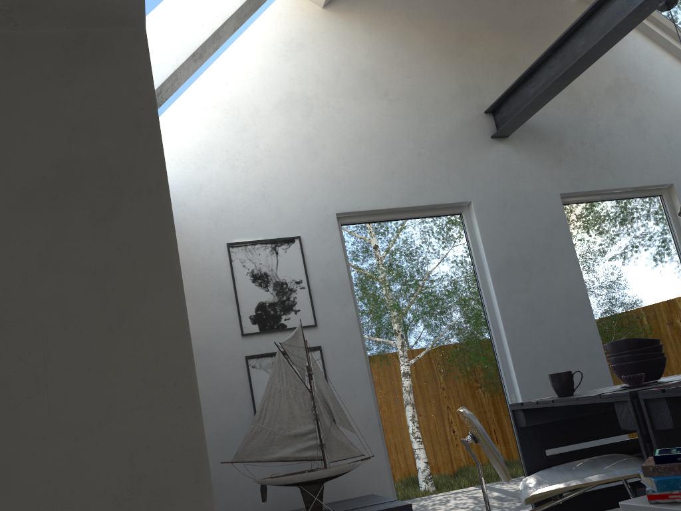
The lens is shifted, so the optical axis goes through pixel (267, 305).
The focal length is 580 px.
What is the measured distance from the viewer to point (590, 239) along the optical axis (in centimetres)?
416

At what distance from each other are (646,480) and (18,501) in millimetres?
1776

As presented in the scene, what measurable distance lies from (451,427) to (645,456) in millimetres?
1604

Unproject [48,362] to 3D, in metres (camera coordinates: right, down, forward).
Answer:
(-0.58, 0.15, 1.52)

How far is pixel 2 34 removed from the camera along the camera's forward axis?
170 cm

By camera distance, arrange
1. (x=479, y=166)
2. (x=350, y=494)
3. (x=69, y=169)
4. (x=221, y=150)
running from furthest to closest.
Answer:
(x=479, y=166) → (x=221, y=150) → (x=350, y=494) → (x=69, y=169)

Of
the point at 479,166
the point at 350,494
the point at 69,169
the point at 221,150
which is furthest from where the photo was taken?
the point at 479,166

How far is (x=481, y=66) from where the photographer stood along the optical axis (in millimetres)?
4234

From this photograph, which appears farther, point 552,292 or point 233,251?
point 552,292

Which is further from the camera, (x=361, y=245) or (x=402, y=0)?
(x=402, y=0)

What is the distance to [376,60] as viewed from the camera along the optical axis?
160 inches

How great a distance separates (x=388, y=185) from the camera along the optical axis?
387cm

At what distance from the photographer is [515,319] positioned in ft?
12.5

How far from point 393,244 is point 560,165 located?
1424 mm

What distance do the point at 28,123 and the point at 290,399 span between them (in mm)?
1835

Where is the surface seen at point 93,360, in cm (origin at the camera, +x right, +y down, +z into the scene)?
(-47, 15, 154)

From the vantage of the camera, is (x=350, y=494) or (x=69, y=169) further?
(x=350, y=494)

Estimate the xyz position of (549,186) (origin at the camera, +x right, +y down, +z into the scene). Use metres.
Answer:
(1.99, -0.84, 4.11)

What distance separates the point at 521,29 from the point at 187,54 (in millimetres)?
2989

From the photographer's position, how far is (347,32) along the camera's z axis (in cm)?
409

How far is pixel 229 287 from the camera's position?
3.52m

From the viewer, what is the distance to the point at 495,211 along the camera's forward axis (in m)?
3.98

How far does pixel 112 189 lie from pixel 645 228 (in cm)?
415
